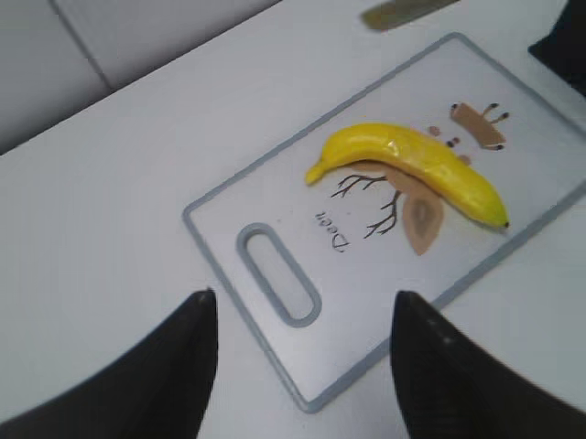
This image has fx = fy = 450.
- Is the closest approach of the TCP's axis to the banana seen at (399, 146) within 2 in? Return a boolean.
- false
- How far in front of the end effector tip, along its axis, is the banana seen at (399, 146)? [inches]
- About 12.4 in.
